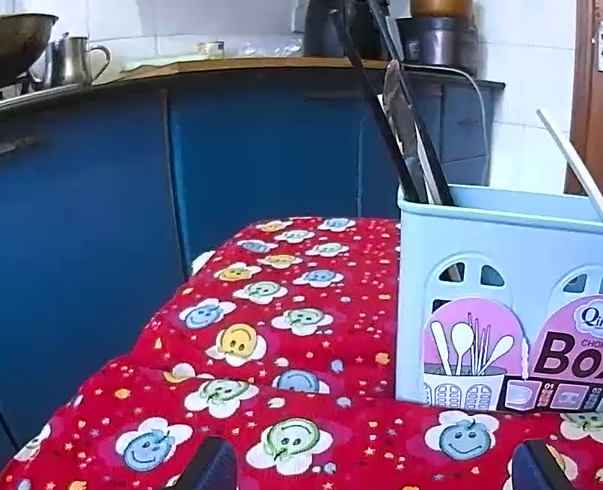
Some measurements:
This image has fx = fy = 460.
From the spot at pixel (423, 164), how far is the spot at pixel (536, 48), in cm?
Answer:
147.7cm.
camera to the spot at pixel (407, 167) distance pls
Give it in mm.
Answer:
204mm.
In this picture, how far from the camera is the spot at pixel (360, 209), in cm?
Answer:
109.4cm.
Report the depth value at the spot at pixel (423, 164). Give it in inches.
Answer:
9.5in.
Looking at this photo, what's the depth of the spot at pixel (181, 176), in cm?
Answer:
72.9cm.
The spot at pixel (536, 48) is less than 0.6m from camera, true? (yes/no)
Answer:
No.
